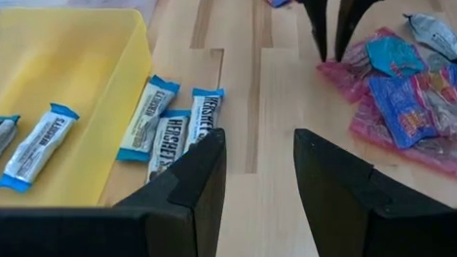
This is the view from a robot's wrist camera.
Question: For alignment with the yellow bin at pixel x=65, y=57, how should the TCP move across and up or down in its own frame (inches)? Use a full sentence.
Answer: It's 9 in to the left and 2 in down in the gripper's frame.

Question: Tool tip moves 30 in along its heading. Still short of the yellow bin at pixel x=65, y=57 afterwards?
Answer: Nope

